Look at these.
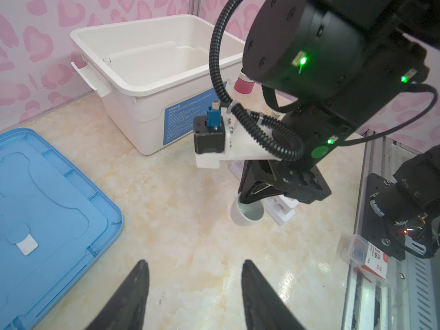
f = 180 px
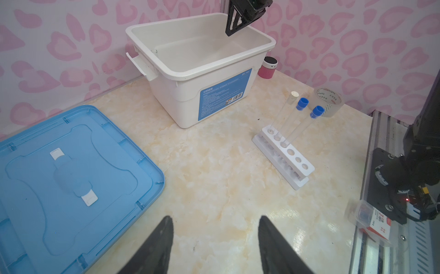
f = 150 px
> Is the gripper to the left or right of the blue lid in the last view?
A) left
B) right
B
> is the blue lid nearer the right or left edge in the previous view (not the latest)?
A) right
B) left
B
